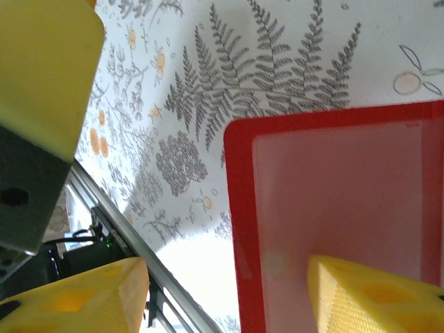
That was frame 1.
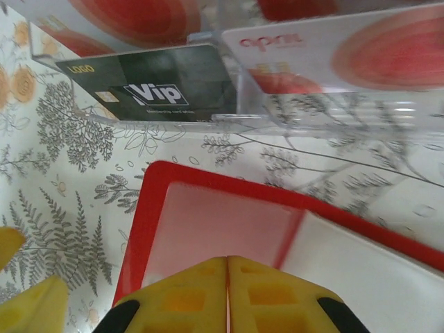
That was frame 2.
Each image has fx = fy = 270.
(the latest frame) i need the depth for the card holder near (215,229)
15.1 cm.
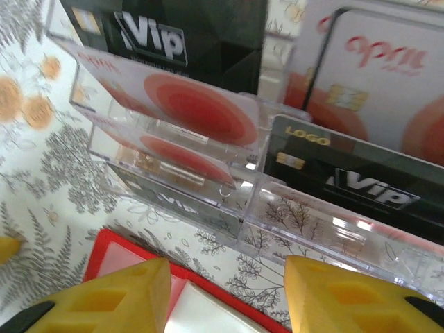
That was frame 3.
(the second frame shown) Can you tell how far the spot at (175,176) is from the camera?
16.2 cm.
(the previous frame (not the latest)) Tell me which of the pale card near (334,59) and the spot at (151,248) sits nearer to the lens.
The pale card near (334,59).
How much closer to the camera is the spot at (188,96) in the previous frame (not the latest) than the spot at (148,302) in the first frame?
18.6 cm.
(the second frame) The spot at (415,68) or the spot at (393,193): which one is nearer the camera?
The spot at (415,68).
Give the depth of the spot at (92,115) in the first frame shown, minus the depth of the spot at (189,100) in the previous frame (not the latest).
25.5 cm.
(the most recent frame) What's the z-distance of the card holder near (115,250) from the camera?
20.4 cm.
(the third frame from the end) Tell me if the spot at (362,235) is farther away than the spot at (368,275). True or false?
True.
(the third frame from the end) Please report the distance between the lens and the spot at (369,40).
10.5 cm.
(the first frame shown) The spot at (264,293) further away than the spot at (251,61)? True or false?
False.
